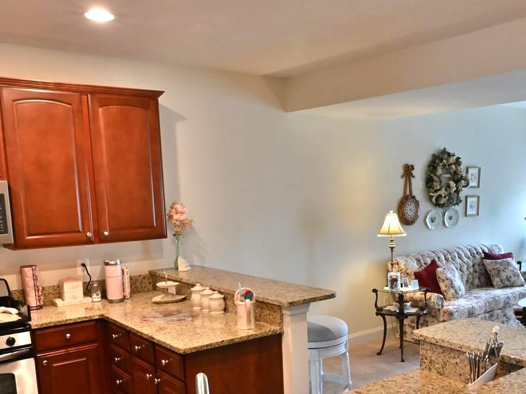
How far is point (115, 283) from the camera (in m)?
4.217
